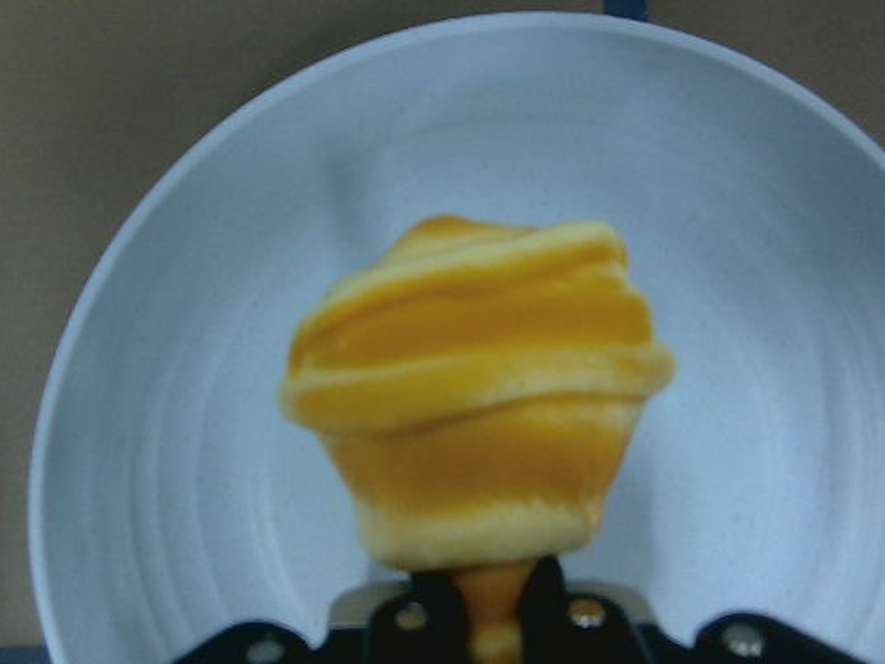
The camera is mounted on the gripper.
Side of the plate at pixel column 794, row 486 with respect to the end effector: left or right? right
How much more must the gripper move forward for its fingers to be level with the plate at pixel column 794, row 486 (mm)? 35 mm
